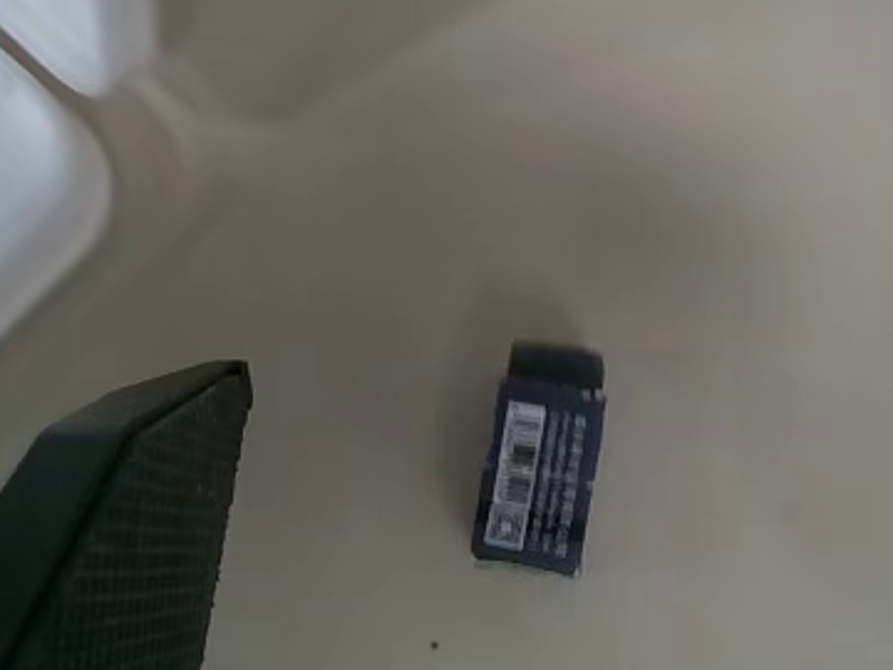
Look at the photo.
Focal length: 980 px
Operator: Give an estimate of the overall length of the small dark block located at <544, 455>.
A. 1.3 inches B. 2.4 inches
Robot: A. 1.3 inches
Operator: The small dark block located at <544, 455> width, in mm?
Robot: 15 millimeters
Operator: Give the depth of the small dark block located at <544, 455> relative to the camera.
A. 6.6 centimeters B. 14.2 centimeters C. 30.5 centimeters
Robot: B. 14.2 centimeters
